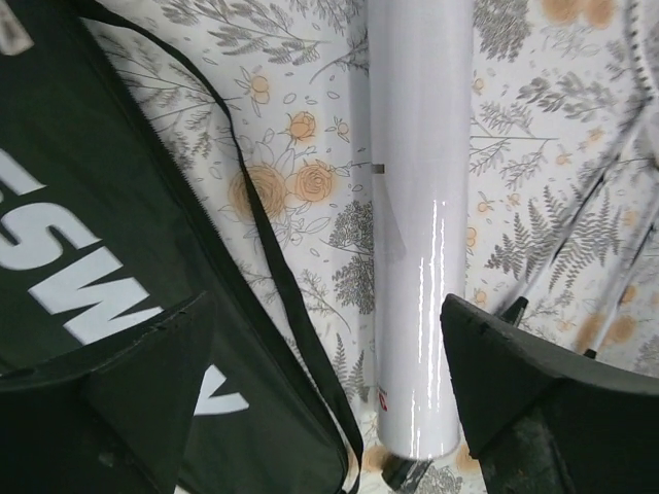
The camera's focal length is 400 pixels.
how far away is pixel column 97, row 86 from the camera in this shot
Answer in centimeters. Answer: 22.0 centimeters
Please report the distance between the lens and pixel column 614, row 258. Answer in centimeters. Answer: 39.3 centimeters
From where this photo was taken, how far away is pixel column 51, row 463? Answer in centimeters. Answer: 6.5 centimeters
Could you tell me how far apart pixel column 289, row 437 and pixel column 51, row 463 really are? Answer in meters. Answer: 0.270 meters
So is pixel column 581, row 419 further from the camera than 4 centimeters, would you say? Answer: yes
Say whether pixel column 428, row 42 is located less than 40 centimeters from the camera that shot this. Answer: yes
